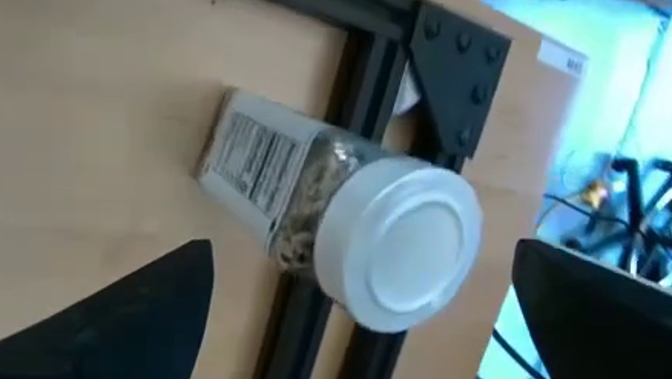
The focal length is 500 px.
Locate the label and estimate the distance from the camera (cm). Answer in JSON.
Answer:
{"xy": [244, 155], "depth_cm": 17.9}

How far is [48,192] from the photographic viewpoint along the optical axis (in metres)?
0.180

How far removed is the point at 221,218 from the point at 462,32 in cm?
14.3

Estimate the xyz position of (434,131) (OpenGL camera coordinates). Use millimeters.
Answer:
(49, 29, -252)

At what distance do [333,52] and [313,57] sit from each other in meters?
0.010

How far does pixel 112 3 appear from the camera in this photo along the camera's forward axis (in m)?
0.176

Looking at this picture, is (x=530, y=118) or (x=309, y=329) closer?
(x=309, y=329)

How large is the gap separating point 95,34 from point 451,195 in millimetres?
135

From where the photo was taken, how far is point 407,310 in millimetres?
142

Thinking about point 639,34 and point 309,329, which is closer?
point 309,329

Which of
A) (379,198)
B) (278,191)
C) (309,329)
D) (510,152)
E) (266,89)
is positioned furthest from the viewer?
(510,152)

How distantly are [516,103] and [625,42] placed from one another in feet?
4.370

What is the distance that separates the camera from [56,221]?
0.184 m

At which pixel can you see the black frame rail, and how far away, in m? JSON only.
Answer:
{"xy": [292, 353], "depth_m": 0.246}

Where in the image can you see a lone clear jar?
(344, 206)

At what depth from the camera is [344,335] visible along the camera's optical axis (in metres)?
0.272

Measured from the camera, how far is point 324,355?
0.267m

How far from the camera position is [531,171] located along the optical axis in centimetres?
31.6

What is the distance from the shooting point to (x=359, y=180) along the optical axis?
0.136 meters

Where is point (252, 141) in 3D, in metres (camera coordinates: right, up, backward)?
(-0.030, 0.017, -0.178)
